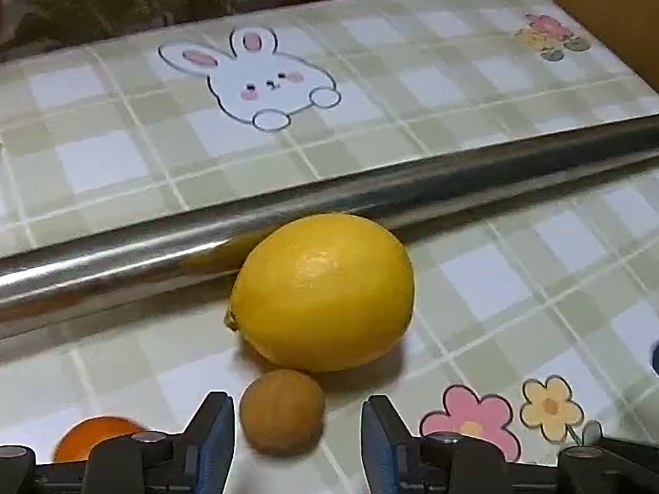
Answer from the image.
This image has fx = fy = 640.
Query: Not the length, the width: how wide is the large yellow lemon @ <322, 295>, in centimeters?
Result: I'd put it at 5.8 cm.
Query: What depth would a depth sensor at the camera report for the large yellow lemon @ <322, 295>, in centimeters?
Result: Depth: 19.8 cm.
